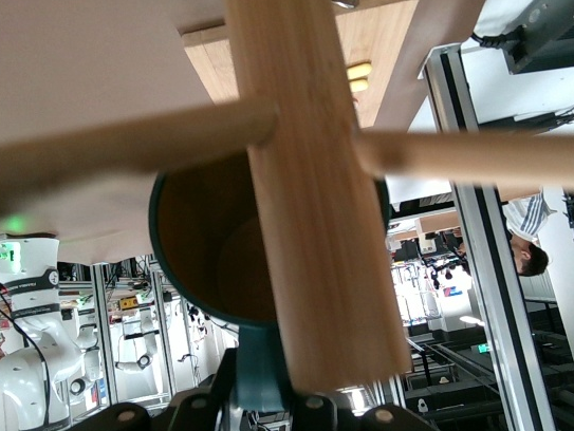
The camera sees the spot at (345, 149) at a depth of 8.2 cm.
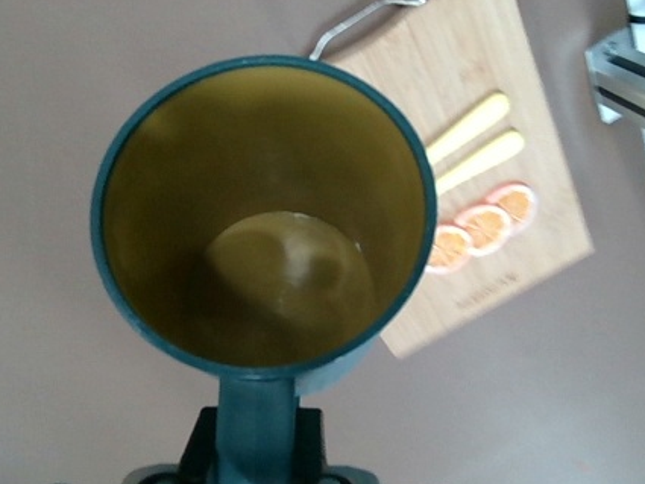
The camera sees the spot at (351, 8) at a depth of 45.9 cm.
